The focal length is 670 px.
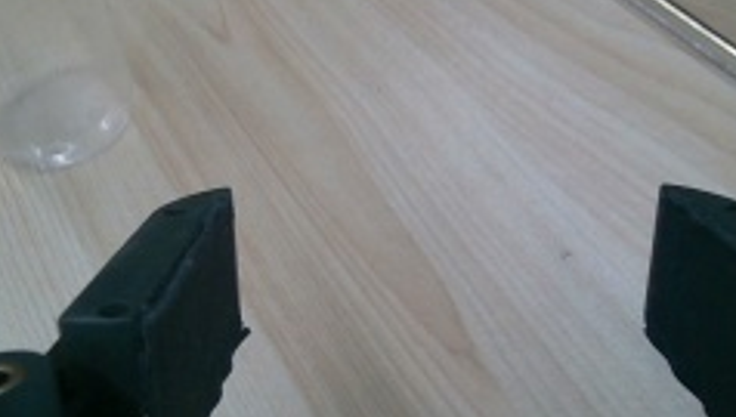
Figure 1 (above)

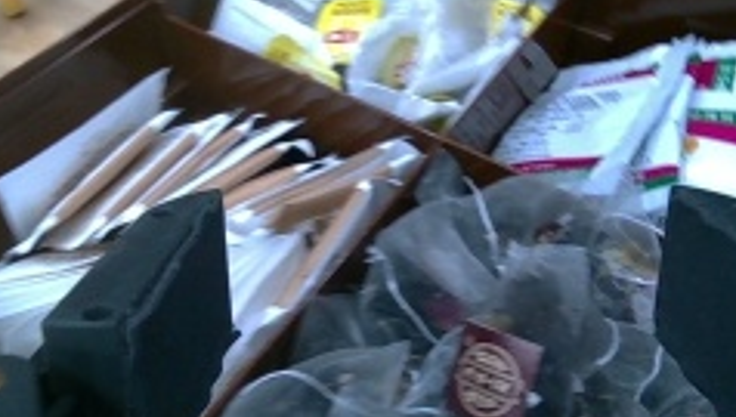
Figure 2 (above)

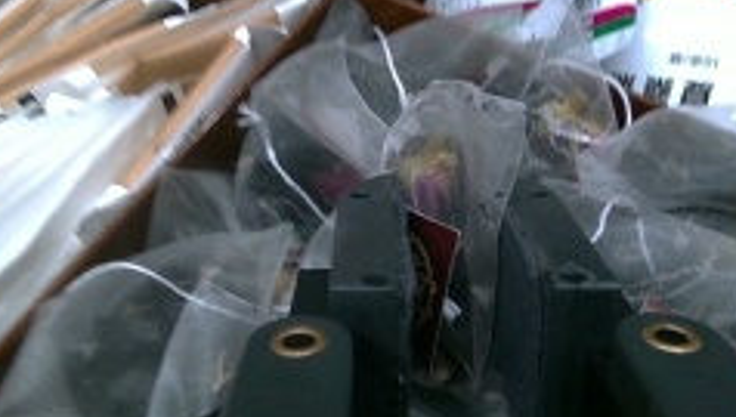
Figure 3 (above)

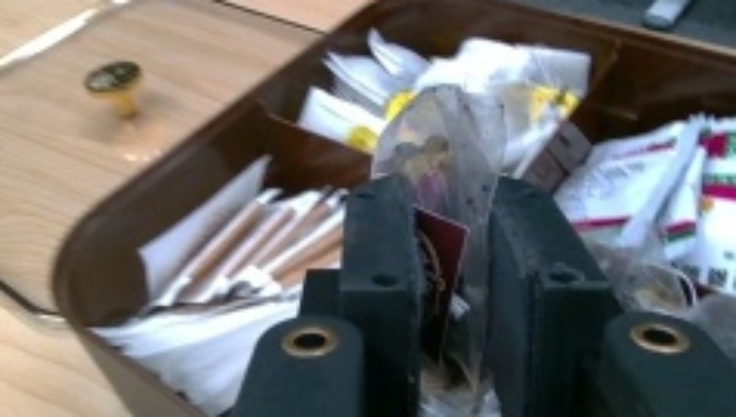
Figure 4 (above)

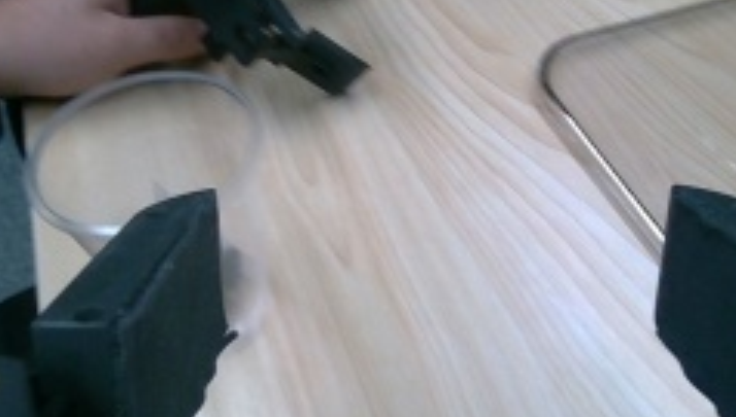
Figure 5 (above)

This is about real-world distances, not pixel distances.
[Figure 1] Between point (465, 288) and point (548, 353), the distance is 2.6 centimetres.
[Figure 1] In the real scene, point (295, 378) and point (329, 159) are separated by 6.7 centimetres, point to point.
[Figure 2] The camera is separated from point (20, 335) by 16.9 centimetres.
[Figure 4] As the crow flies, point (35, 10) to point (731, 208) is 51.0 centimetres.
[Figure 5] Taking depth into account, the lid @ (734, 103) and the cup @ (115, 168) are 31.3 centimetres apart.
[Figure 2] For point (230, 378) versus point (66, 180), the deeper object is point (66, 180).
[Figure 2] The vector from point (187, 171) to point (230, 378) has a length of 8.7 centimetres.
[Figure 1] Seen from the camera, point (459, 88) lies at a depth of 21.3 centimetres.
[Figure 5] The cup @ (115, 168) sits 32.6 centimetres from the camera.
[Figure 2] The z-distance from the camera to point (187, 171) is 22.6 centimetres.
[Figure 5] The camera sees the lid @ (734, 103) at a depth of 33.9 centimetres.
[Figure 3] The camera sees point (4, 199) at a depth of 13.1 centimetres.
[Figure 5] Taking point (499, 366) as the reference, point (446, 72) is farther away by 11.0 centimetres.
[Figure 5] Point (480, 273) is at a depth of 28.2 centimetres.
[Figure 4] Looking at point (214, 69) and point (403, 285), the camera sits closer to point (403, 285).
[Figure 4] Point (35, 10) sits 52.7 centimetres from the camera.
